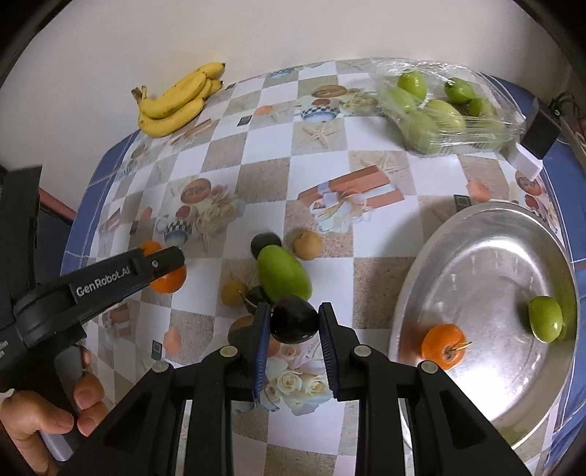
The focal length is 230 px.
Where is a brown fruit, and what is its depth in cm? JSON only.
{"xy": [307, 245], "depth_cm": 18.7}
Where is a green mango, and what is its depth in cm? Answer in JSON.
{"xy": [284, 278], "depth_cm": 17.0}
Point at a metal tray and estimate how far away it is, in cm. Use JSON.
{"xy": [476, 256], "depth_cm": 15.6}
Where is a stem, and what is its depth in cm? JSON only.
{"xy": [462, 346], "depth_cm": 11.5}
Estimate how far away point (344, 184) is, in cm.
21.8
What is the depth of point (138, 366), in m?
0.223
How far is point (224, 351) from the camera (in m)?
0.078
